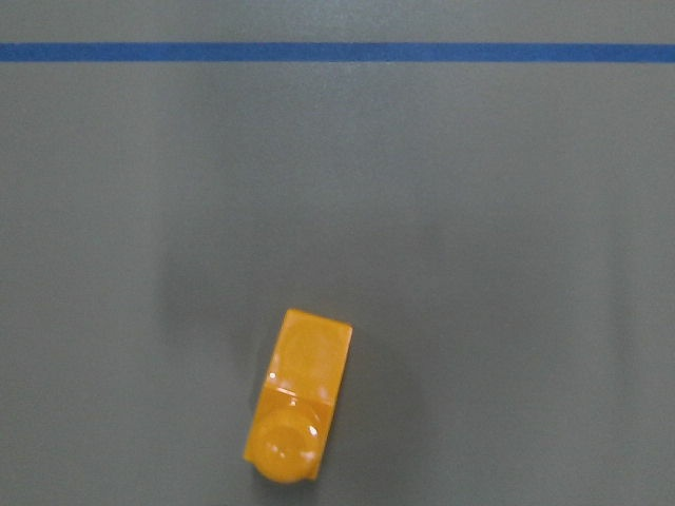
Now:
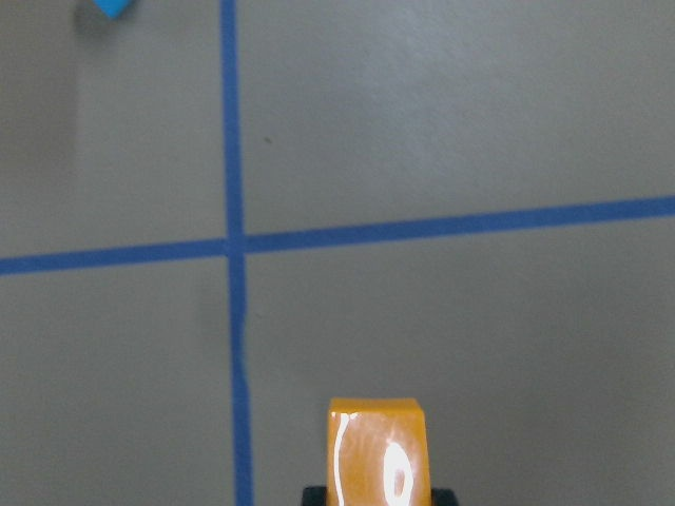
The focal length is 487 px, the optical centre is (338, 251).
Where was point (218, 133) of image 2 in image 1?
out of view
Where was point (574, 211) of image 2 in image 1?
[289, 50]
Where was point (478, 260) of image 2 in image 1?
[192, 90]
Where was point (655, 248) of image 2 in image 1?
[357, 92]
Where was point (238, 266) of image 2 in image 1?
out of view
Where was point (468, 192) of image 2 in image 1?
[192, 22]
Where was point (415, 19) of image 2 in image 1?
out of view
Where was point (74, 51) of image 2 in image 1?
out of view
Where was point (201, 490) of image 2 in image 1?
out of view
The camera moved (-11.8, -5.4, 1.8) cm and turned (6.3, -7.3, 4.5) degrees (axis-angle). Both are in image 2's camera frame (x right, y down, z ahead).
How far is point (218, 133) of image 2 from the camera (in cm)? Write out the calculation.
Same point in image 1: out of view, so can't triangulate
Estimated depth ~ 27.7 cm
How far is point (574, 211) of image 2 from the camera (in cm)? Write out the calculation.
Same point in image 1: (289, 50)
Lens distortion: small
With the camera's turn undone = (289, 50) rotated by (-6.3, 7.3, -4.5) degrees = (339, 113)
Parallax in x = 339 - 574 = -235 px
Pixels from centre = 339 - 338 = 1 px
Depth = (focal length * move right - pixels from centre * move ahead) / parallax = (487 * (-11.8) - 1 * 1.8) / (-235) = (-5746.6 - 1.8) / (-235) = -5748.4 / (-235) = 24.5 cm
